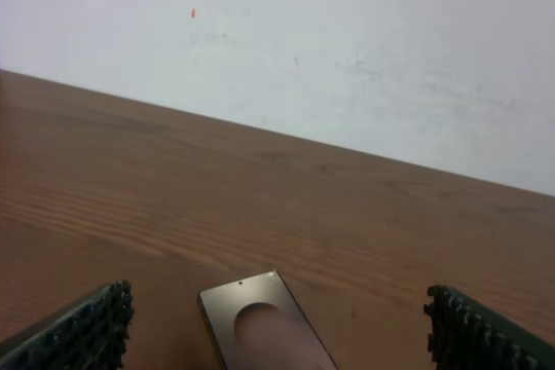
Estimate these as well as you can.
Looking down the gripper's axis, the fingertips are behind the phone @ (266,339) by 10.9cm.
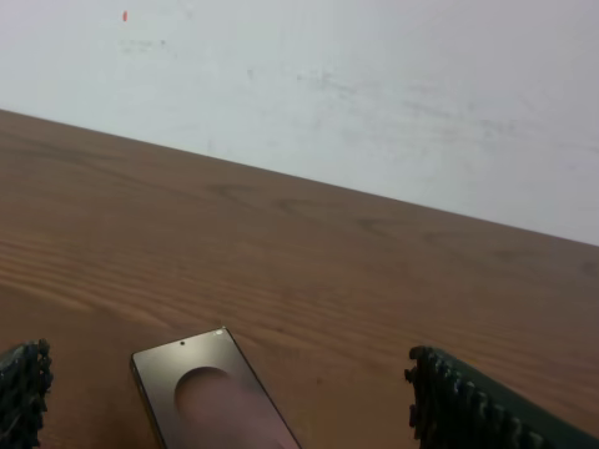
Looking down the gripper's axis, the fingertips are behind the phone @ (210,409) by 11.0cm.
